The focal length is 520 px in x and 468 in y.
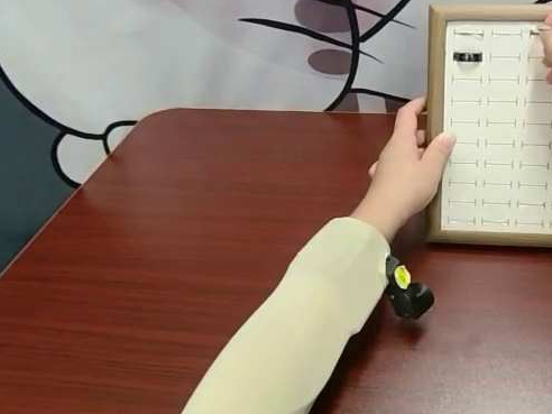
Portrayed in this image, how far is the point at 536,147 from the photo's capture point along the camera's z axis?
428 mm

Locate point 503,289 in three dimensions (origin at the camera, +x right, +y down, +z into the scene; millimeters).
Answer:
(202, 84, 443)

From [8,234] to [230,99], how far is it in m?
0.31

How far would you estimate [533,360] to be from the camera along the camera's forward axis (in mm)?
381

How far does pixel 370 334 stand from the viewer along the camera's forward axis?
44.3 centimetres

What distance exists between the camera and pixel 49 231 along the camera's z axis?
0.65 metres

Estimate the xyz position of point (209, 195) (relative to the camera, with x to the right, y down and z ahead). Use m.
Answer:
(-0.073, -0.015, 0.658)

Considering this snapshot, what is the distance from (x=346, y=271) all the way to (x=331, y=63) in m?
0.38

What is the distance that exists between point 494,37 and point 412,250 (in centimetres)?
23.3

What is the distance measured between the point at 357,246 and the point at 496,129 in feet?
0.60

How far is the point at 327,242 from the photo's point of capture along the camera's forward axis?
38.8 centimetres

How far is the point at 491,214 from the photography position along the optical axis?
45.8 cm

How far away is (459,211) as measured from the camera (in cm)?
47.0

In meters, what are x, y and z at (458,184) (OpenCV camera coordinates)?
(0.165, -0.024, 0.463)

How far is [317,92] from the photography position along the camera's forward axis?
0.70m

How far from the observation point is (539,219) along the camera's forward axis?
44.1 centimetres
